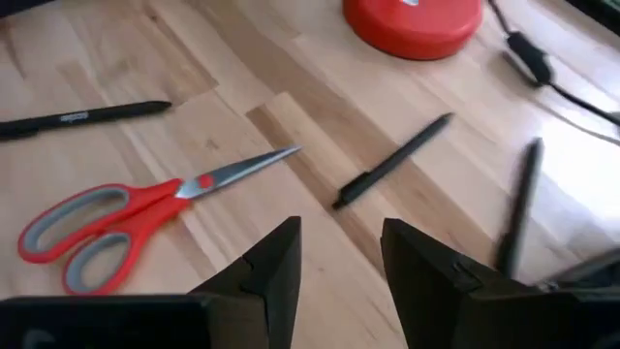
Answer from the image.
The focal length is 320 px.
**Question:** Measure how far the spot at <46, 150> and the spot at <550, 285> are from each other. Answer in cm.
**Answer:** approx. 39.6 cm

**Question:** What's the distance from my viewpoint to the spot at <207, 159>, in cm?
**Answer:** approx. 25.3 cm

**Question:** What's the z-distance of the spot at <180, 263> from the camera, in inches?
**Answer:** approx. 8.5 in

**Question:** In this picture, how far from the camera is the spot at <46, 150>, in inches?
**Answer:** approx. 9.6 in

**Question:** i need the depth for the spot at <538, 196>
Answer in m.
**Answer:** approx. 0.266 m

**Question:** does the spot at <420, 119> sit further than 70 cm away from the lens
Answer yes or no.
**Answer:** no

